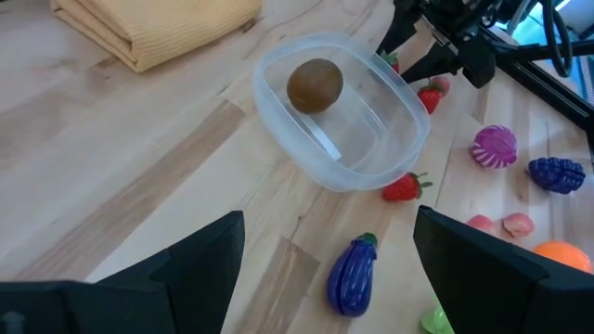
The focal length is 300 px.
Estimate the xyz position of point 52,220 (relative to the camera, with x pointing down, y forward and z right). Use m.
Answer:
(0.033, 0.198, -0.165)

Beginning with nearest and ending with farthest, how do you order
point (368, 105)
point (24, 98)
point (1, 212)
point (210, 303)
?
point (210, 303) → point (1, 212) → point (24, 98) → point (368, 105)

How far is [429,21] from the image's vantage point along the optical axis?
1.269 feet

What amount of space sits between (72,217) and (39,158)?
5.3 cm

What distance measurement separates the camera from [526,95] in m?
0.58

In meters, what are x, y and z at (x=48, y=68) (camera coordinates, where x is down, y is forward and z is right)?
(-0.085, 0.248, -0.209)

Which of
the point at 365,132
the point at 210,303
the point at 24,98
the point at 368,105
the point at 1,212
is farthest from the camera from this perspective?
the point at 368,105

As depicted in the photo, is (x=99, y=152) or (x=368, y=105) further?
(x=368, y=105)

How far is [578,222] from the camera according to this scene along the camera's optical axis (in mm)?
428

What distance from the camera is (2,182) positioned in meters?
0.20

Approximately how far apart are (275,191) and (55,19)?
25.5cm

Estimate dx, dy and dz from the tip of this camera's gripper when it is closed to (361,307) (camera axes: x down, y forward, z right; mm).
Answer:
(81, 109, 35)

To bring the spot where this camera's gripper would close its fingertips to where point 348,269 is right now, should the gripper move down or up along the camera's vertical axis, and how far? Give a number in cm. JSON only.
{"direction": "down", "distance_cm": 5.7}

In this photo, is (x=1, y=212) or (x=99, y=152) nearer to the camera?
(x=1, y=212)

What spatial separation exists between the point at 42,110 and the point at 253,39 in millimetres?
224

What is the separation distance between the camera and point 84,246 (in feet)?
0.65

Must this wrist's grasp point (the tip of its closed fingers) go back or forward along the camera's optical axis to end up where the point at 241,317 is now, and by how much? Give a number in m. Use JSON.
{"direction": "forward", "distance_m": 0.102}

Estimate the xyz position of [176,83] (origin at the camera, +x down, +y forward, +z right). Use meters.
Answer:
(-0.083, 0.288, -0.119)

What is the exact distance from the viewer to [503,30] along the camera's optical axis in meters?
0.65

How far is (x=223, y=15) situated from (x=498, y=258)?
350 millimetres

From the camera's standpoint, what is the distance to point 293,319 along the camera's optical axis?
22.4 cm

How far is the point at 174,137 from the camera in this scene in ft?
0.85

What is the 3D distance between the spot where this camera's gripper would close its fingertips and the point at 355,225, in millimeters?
183

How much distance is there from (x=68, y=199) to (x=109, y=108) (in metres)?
0.09

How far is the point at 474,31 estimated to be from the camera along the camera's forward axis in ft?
1.20

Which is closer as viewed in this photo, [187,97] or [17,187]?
[17,187]

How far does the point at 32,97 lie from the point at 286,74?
0.22 m
